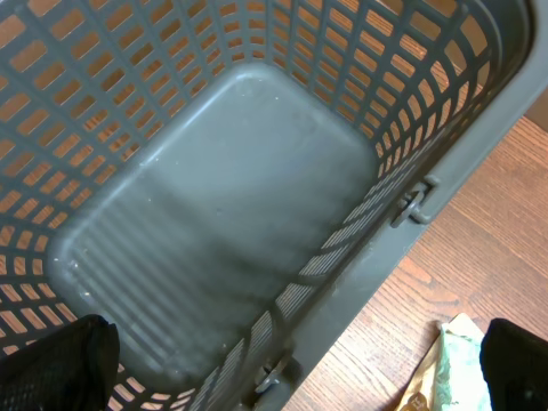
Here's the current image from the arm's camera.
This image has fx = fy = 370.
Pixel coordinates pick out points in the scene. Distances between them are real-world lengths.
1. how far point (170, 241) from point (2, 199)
Around 16.2 cm
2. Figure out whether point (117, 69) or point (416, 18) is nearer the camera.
Point (416, 18)
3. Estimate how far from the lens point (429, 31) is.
Around 27.9 cm
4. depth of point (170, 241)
Around 43.3 cm
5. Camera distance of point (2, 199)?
Around 32.7 cm
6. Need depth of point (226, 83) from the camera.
Around 47.4 cm
